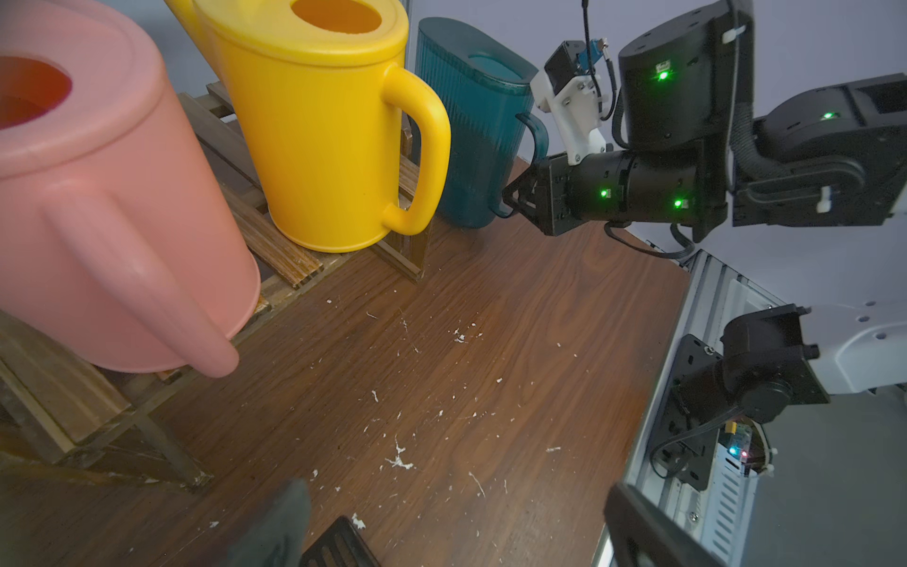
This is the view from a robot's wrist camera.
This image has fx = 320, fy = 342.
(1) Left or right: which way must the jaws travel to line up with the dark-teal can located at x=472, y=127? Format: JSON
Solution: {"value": "right"}
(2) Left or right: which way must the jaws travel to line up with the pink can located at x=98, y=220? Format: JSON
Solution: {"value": "left"}
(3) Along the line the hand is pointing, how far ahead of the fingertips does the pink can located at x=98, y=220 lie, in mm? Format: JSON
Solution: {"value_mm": 35}
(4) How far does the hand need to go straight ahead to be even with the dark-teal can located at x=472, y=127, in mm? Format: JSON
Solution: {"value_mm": 358}
